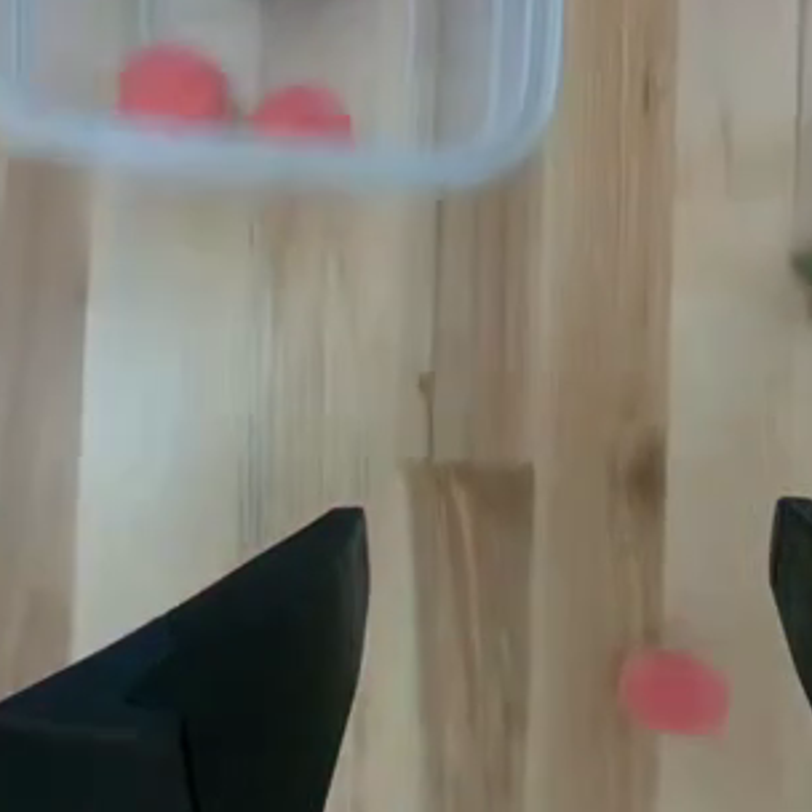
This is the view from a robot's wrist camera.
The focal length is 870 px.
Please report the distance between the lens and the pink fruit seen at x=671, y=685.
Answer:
258mm.
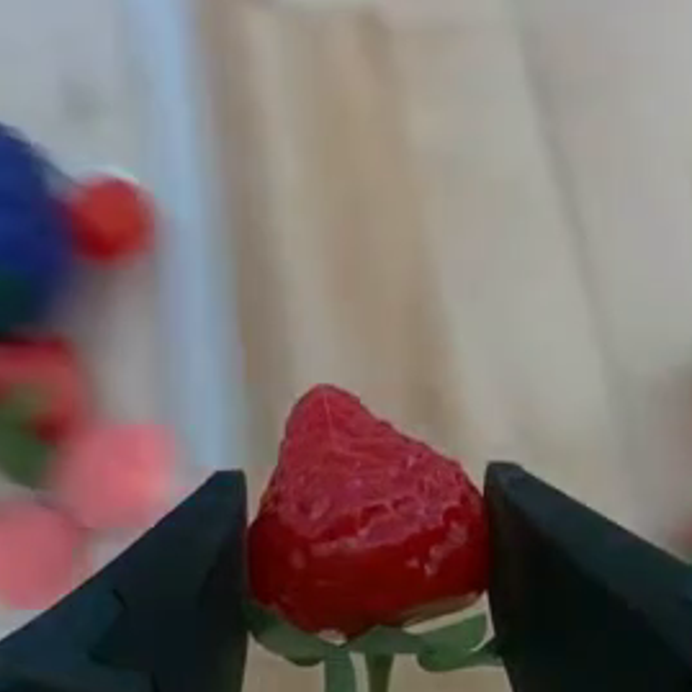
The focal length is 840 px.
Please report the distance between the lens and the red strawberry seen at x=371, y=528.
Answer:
95mm.
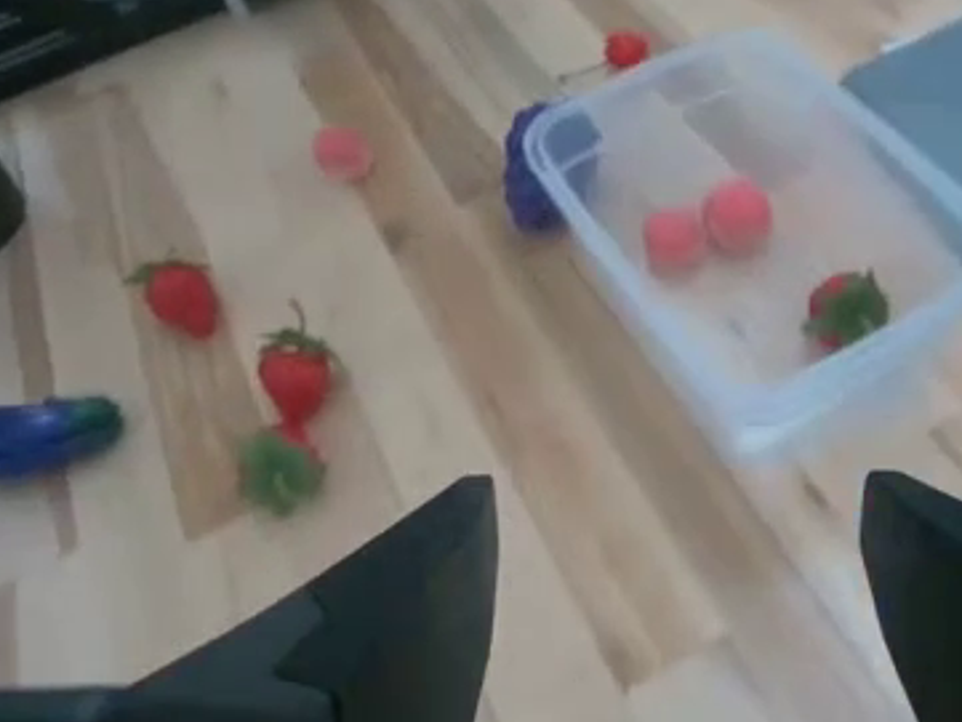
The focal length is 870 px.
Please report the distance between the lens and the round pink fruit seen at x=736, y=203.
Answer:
401mm.
